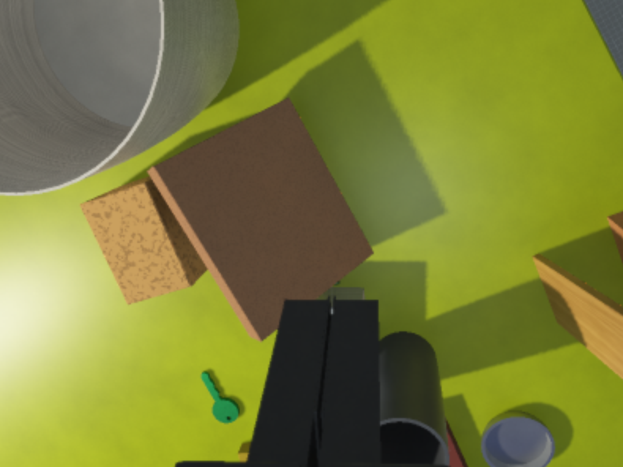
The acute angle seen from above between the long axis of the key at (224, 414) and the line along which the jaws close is 74 degrees.
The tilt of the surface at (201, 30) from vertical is 3 degrees.
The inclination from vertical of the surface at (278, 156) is 48 degrees.
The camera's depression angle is 67 degrees.
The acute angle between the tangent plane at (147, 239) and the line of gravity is 90 degrees.
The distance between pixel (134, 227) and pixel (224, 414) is 0.19 m.
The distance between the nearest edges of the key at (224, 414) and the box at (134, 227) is 0.09 m.
